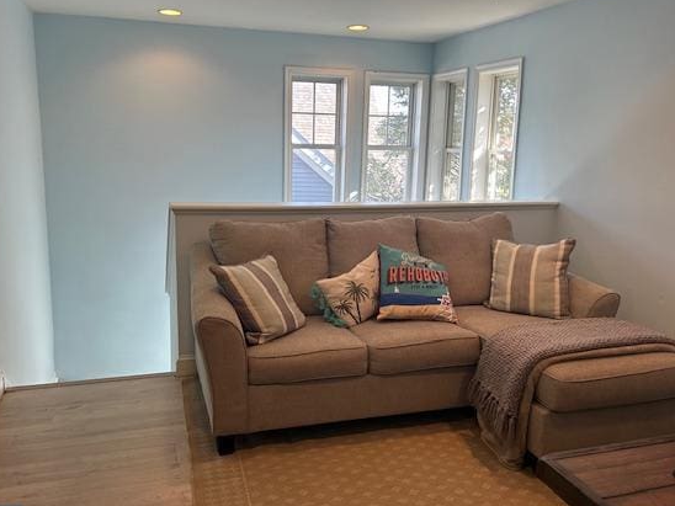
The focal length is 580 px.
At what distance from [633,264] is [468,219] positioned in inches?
39.9

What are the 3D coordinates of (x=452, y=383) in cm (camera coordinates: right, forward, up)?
(56, 286, -64)

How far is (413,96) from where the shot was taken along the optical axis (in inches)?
236

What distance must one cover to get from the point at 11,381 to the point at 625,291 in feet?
12.3

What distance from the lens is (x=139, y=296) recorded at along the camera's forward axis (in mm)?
5277

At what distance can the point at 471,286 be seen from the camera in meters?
3.35

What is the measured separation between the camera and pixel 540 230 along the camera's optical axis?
13.7 ft

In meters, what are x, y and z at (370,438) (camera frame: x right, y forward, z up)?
(0.15, 2.76, -0.88)

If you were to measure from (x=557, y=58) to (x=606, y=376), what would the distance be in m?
2.54

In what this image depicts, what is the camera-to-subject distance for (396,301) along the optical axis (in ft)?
9.73

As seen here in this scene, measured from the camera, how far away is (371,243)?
3.25m

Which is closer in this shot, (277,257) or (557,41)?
(277,257)

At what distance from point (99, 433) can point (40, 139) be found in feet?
9.88

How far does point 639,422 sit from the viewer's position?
101 inches

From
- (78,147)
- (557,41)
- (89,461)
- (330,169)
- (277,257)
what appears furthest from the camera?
(330,169)

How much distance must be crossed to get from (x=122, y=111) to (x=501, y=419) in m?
4.04

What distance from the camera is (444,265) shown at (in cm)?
333

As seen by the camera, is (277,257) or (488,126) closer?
(277,257)

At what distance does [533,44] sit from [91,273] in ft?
13.5

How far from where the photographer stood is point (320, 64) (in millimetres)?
5486

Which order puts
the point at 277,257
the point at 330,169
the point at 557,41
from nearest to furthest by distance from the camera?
the point at 277,257, the point at 557,41, the point at 330,169

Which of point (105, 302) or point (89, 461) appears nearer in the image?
point (89, 461)

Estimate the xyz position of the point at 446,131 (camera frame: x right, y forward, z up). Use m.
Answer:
(1.11, 5.90, 1.24)
